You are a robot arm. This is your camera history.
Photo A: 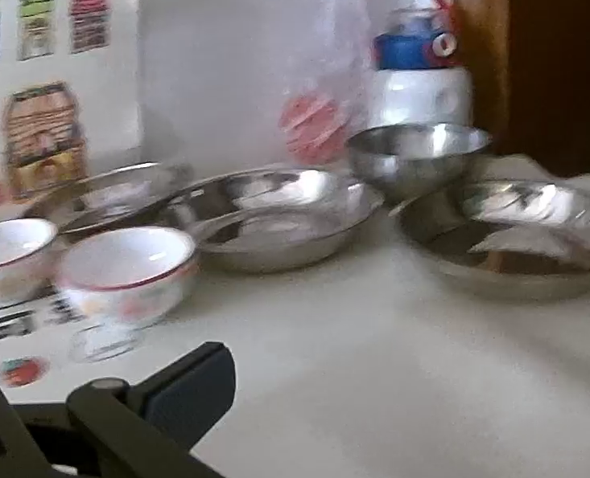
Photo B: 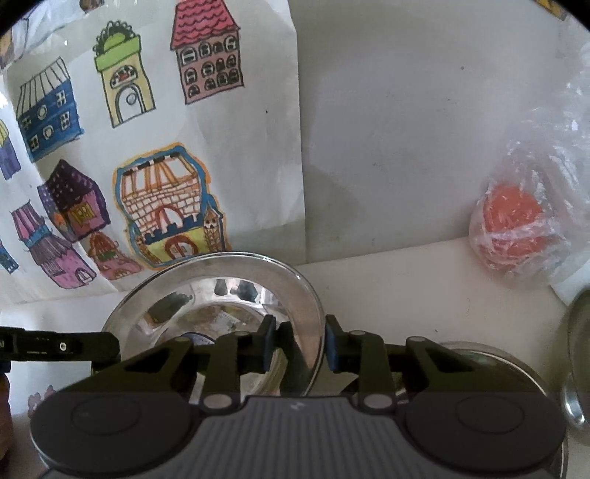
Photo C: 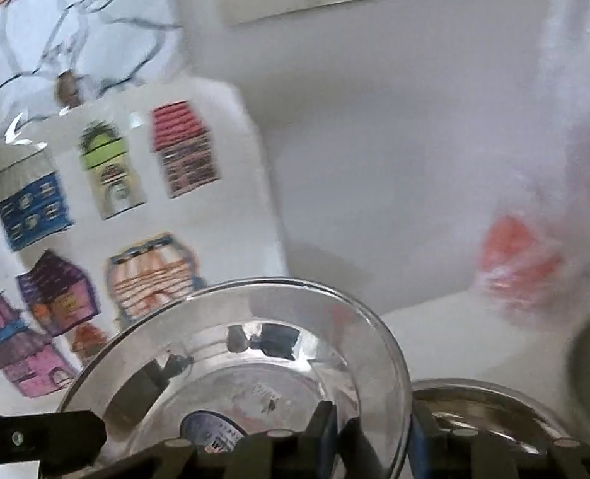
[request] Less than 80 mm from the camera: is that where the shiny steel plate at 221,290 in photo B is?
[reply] nope
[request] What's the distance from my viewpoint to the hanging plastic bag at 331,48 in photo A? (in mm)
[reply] about 531 mm
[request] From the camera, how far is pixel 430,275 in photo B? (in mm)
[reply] about 204 mm
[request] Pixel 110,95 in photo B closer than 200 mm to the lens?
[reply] yep
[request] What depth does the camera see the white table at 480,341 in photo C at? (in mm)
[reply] about 318 mm
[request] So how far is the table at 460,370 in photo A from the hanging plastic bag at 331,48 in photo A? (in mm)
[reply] about 355 mm
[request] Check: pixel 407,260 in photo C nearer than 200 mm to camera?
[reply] nope
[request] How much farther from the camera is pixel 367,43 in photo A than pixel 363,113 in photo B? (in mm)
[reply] 376 mm
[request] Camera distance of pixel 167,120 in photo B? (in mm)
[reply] about 134 mm
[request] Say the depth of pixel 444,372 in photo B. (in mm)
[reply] about 63 mm
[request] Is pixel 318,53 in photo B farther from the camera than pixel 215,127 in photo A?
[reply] nope
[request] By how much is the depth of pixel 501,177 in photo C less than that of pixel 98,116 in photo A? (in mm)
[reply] 213 mm
